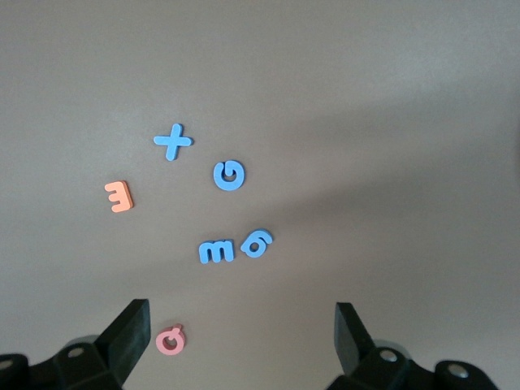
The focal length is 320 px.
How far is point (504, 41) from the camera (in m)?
0.308
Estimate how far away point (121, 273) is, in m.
0.358
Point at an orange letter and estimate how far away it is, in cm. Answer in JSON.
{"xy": [119, 197], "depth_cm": 33.3}
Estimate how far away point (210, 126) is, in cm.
32.5
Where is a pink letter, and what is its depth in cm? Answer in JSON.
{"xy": [170, 340], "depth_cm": 36.7}
